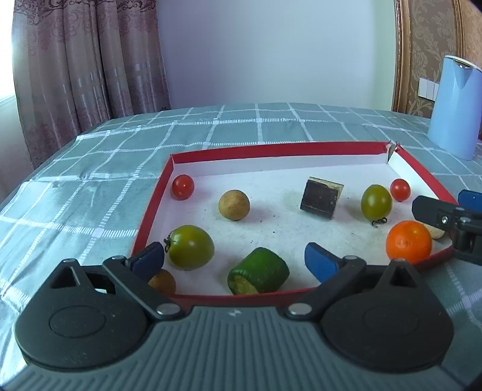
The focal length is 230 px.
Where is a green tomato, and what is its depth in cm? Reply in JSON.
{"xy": [377, 198], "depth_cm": 19.0}
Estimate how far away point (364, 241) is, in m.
0.18
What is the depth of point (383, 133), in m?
0.41
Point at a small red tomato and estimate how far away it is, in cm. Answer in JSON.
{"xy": [400, 190], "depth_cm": 21.4}
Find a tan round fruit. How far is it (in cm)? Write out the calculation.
Location: (233, 205)
Edge pixels: (218, 205), (249, 205)
Size in the image = 249 − 218 = 31 px
Physical size ≈ 2.9 cm
Distance from the camera = focal length × physical size / size in the image = 230 × 2.9 / 31 = 21.5 cm
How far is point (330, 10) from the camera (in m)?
0.74
